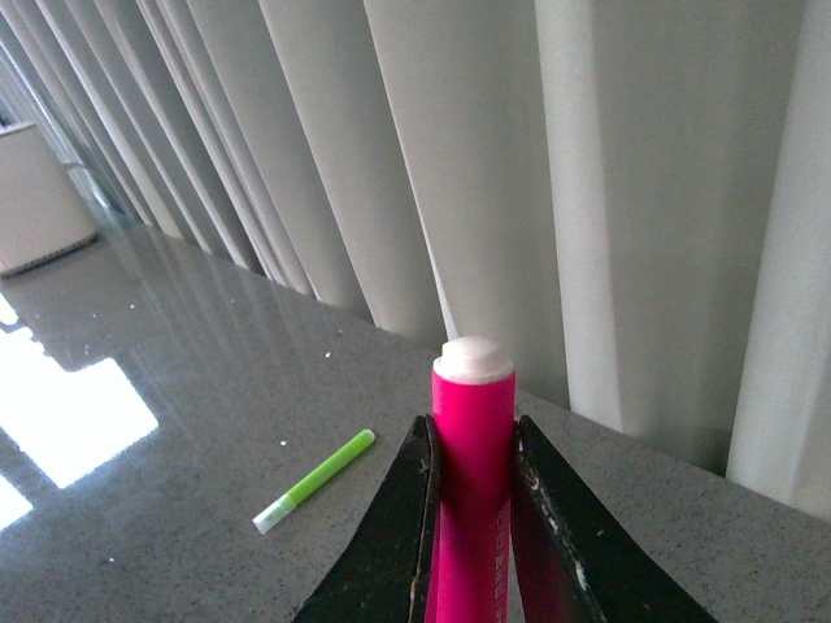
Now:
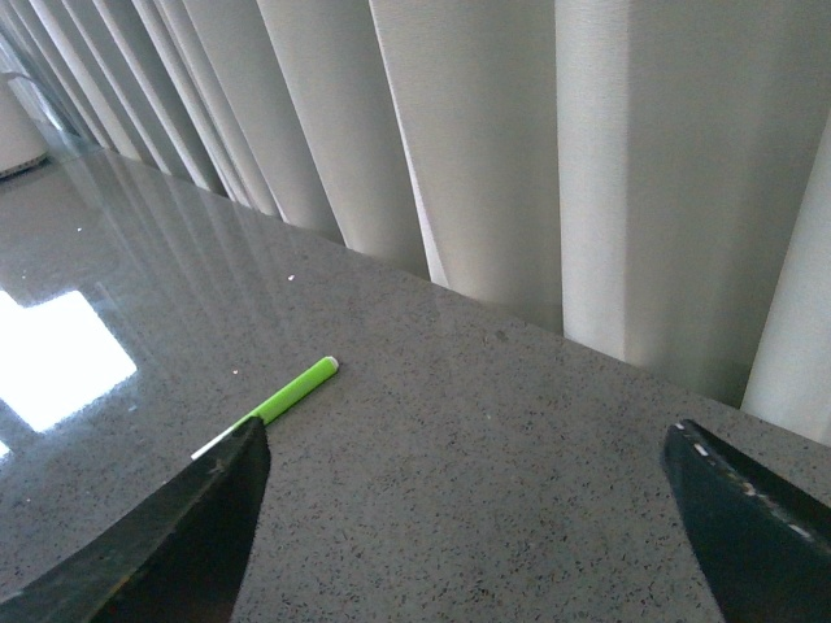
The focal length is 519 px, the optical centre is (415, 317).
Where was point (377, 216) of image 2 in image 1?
[403, 301]
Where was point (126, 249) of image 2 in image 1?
[175, 326]
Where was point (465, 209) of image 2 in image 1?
[481, 301]
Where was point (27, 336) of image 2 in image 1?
[94, 409]
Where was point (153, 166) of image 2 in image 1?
[195, 244]
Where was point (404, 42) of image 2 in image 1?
[430, 177]
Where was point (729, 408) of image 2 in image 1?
[712, 475]
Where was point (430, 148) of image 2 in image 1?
[451, 255]
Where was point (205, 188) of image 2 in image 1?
[244, 267]
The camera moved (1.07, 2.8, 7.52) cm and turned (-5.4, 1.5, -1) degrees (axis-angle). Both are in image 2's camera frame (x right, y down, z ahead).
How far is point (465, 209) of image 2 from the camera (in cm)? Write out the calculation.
Match in image 1: (481, 301)
Lens distortion: small
Without the rotation = (481, 301) rotated by (5.4, -1.5, 1) degrees = (468, 253)
Parallax in y = 253 − 209 = 44 px
Pixels from centre = 253 − 317 = -64 px
Depth = (focal length × move down − pixels from centre × move ahead) ÷ parallax = (519 × 2.8 − (-64) × 7.52) ÷ 44 = (1453.2 − (-481.28)) ÷ 44 = 1934.48 ÷ 44 = 44.0 cm
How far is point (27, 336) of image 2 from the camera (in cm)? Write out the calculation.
Match in image 1: (94, 409)
Lens distortion: small
Without the rotation = (94, 409) rotated by (5.4, -1.5, 1) degrees = (78, 355)
Parallax in x = 78 − 27 = 51 px
Pixels from centre = 78 − 415 = -337 px
Depth = (focal length × move right − pixels from centre × move ahead) ÷ parallax = (519 × 1.07 − (-337) × 7.52) ÷ 51 = (555.33 − (-2534.24)) ÷ 51 = 3089.57 ÷ 51 = 60.6 cm
